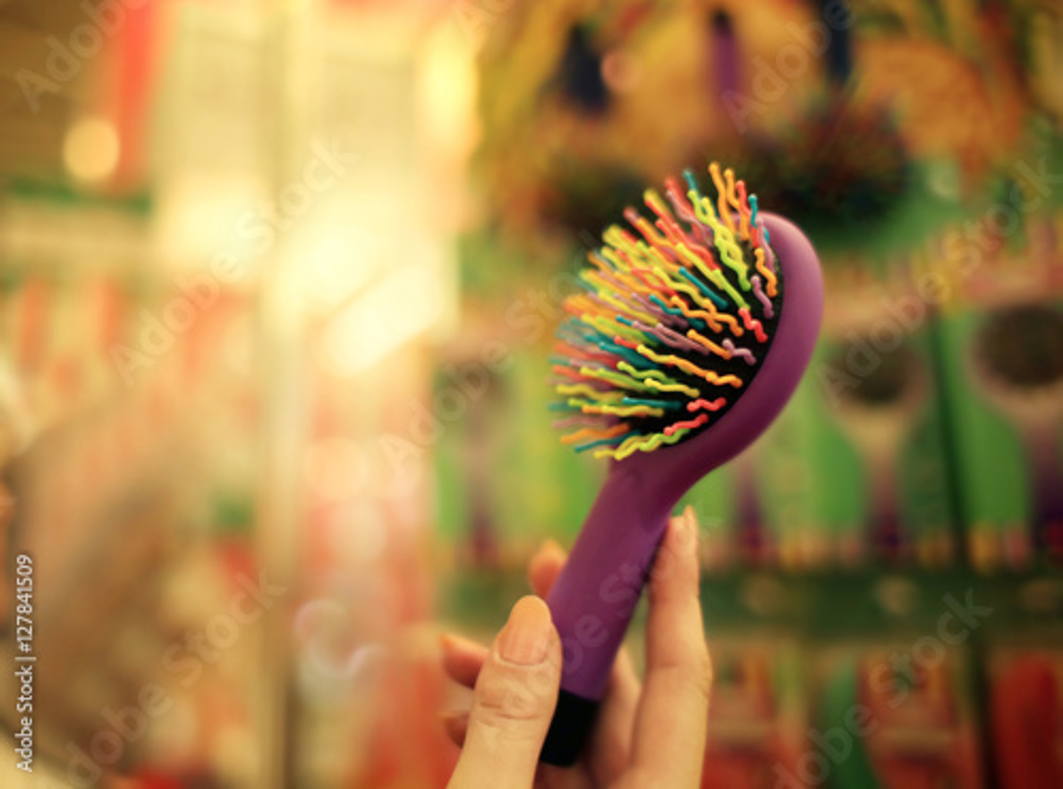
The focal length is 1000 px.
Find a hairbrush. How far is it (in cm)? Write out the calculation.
Position in the image: (666, 394)
Opposite edges: (543, 760), (738, 181)
Apparent size = sqrt((738 - 543)^2 + (760 - 181)^2) = 611 px
Physical size ≈ 14.3 cm
Depth = focal length * physical size / apparent size = 1000 * 14.3 / 611 = 23.4 cm
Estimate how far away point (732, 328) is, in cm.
22.1
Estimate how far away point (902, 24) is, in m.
0.34
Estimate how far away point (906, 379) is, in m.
0.33
